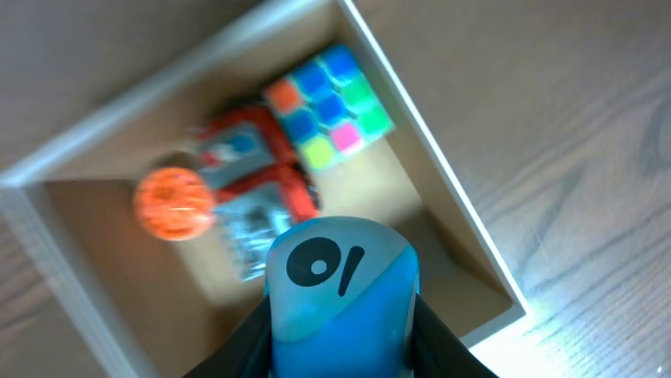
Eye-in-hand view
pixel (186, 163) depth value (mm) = 256
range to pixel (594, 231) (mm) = 261
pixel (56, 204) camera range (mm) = 176
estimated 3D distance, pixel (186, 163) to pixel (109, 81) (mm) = 86
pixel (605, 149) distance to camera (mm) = 258
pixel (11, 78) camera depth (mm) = 256
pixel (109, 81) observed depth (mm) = 256
